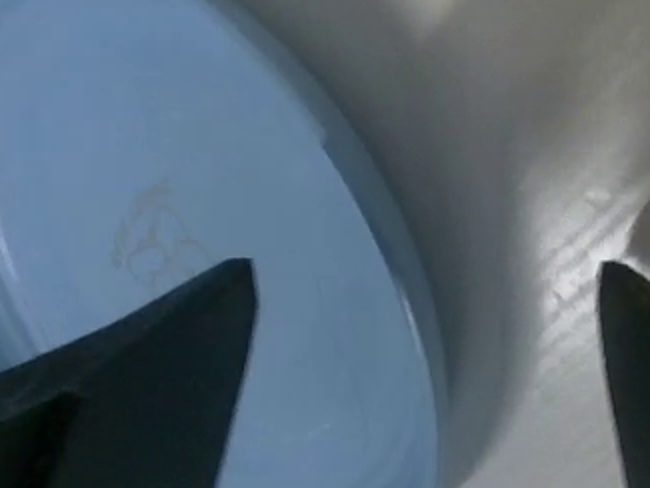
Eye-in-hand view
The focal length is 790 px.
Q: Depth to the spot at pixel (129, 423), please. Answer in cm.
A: 9.8 centimeters
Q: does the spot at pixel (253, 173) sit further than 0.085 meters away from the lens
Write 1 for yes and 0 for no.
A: 1
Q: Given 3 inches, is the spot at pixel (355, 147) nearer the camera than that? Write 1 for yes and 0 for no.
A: 0
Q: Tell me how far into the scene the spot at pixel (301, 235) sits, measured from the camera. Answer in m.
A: 0.188 meters
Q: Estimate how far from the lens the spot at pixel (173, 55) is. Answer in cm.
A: 18.8 centimeters
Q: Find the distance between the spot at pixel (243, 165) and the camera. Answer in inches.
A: 7.5 inches
